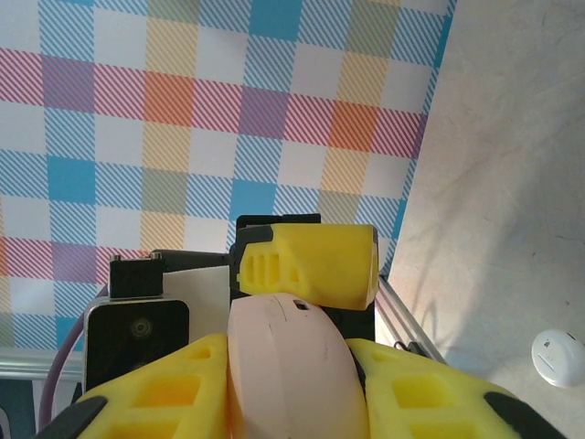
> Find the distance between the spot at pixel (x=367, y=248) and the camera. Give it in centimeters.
11.0 centimeters.
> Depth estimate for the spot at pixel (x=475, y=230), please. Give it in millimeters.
477 millimeters.
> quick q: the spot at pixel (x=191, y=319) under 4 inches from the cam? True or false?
False.
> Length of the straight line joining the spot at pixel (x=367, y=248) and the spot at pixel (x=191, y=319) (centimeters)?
9.8 centimeters.
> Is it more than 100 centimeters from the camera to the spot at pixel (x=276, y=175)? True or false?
False.
